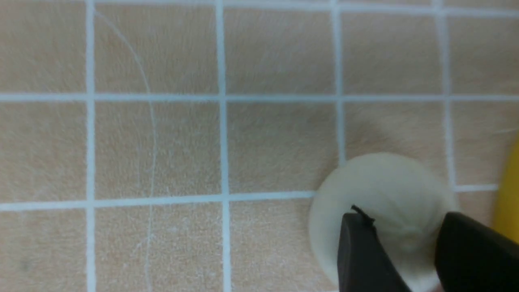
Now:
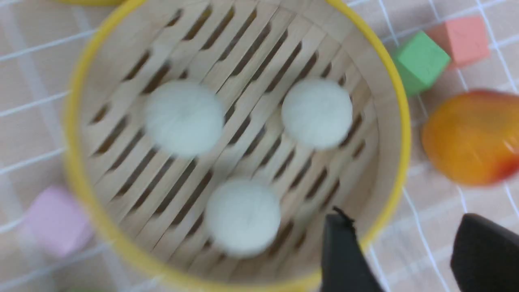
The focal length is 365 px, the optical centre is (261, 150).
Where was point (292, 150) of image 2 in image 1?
out of view
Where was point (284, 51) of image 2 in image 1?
out of view
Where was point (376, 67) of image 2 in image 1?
out of view
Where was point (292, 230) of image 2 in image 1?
out of view
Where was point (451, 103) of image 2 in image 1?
out of view
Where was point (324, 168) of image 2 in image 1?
out of view
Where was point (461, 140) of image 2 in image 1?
out of view
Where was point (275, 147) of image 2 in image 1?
out of view
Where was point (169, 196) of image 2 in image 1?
out of view
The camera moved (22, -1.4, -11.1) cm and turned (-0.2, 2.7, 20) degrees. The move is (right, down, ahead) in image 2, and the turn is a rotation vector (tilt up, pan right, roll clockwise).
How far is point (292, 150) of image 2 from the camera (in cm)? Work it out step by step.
Same point in image 1: out of view, so can't triangulate
Depth by eye ≈ 27.6 cm
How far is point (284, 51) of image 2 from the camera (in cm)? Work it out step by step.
Same point in image 1: out of view, so can't triangulate
Depth by eye ≈ 27.6 cm
